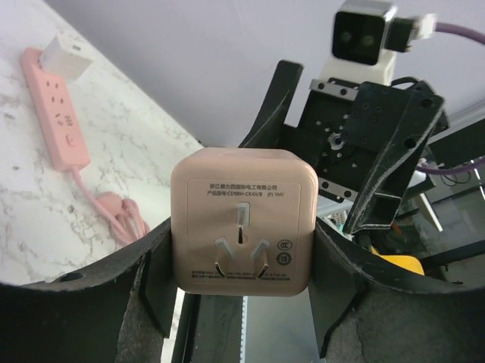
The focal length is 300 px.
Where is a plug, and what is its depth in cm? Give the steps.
Pixel: (243, 204)
Edges: (171, 220), (314, 223)
Size in the image = sqrt((314 - 171)^2 + (223 - 220)^2) = 143 px
Actual size: about 5.4 cm
Depth = focal length * actual size / size in the image = 300 * 5.4 / 143 = 11.3 cm
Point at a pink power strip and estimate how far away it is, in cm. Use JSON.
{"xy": [56, 113], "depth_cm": 43.4}
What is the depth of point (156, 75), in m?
0.72
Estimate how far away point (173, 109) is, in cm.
76.7
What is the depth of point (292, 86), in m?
0.24
